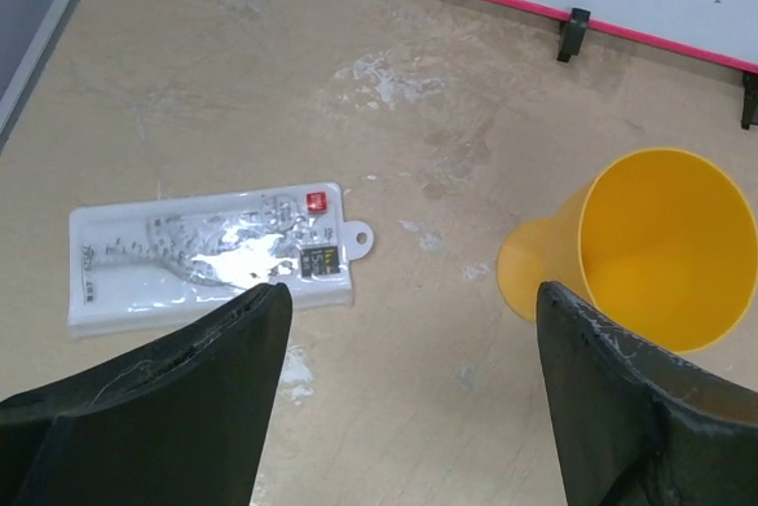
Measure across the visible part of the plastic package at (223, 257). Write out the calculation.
Actual span ~ 19.2 cm
Edge pixels: (71, 273), (372, 242)
Span in pixels = sqrt((372 - 71)**2 + (273 - 242)**2) = 303 px
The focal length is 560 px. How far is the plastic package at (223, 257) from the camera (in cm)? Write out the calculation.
Distance from the camera = focal length * actual span / span in pixels = 560 * 19.2 / 303 = 35.5 cm
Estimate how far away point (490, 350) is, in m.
0.37
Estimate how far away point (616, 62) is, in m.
0.42
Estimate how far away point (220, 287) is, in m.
0.36
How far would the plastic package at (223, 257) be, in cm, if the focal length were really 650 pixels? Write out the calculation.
Distance from the camera = focal length * actual span / span in pixels = 650 * 19.2 / 303 = 41.2 cm
